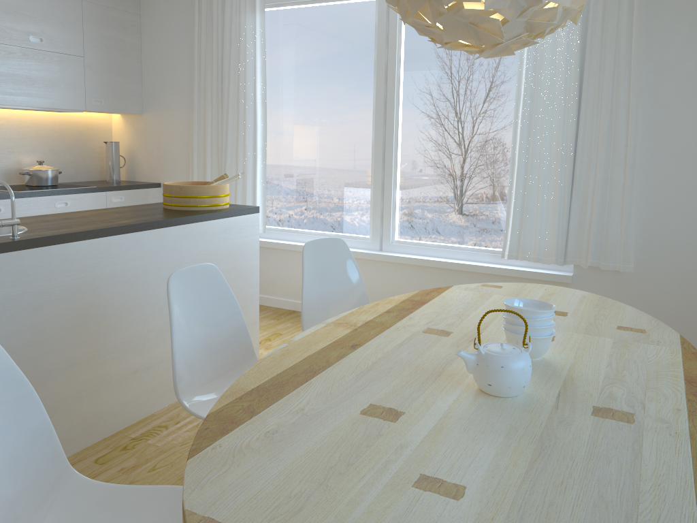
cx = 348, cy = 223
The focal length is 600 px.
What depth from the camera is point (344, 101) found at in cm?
453

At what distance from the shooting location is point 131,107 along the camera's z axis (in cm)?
523

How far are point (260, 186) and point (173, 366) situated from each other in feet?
9.65

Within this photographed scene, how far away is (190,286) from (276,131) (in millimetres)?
2900

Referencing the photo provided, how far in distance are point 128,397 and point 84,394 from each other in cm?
26

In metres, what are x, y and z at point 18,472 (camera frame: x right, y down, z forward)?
(-0.74, 0.56, 1.35)

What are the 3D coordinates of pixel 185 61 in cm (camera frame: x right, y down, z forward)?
(-137, -136, 507)

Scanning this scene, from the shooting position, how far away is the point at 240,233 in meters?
3.48

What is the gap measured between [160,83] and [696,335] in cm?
445

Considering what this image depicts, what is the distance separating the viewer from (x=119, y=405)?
2.77 m

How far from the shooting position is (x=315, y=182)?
4724 millimetres

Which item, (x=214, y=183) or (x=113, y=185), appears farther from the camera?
(x=113, y=185)

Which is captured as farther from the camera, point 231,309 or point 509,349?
point 231,309

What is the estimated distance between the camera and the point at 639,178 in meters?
3.59

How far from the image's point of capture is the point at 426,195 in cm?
431

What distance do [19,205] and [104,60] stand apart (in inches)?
57.6

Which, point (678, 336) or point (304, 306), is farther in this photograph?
point (304, 306)

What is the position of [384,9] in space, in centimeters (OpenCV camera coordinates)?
(26, -152, 427)

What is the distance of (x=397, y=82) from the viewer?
4.31 metres

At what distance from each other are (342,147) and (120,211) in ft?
6.14

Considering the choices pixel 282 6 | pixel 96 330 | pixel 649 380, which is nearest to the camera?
pixel 649 380

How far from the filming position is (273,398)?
1.45 m

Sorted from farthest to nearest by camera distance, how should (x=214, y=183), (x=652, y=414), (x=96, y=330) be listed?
1. (x=214, y=183)
2. (x=96, y=330)
3. (x=652, y=414)
